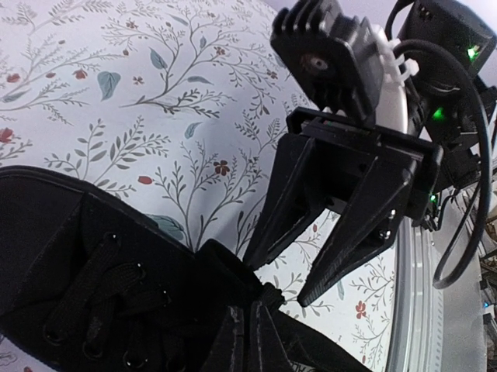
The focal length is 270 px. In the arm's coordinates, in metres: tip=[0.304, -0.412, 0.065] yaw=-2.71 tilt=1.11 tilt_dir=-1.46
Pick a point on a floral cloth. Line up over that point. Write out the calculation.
Floral cloth: at (158, 101)
Where the gripper would land: (190, 319)
Offset right in the picture ≈ -0.047 m
Offset up in the picture ≈ 0.157 m
Picture right, in the arm's axes = (cos(yaw), sin(yaw)) = (cos(-2.71), sin(-2.71)) = (-0.908, -0.418)
Picture up, in the arm's axes = (-sin(yaw), cos(yaw)) = (0.418, -0.908)
Move = offset right × picture right + offset up × picture up = -0.047 × (-0.908, -0.418) + 0.157 × (0.418, -0.908) = (0.108, -0.123) m
New position = tip + move = (0.304, -0.412) + (0.108, -0.123) = (0.412, -0.535) m
Distance to move = √(0.108² + (-0.123)²) = 0.164 m
Lined up before the move (within 0.02 m)? 0.164 ≥ 0.02, so no
